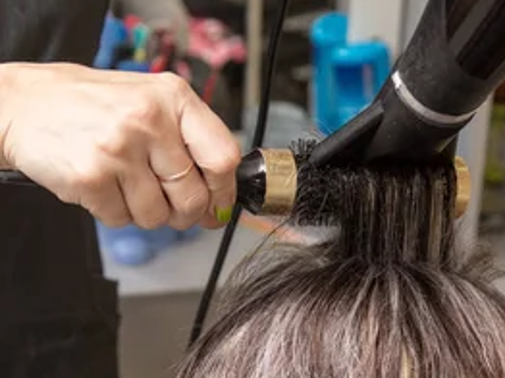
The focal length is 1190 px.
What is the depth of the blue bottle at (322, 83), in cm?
150.4
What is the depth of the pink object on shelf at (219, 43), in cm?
181.1
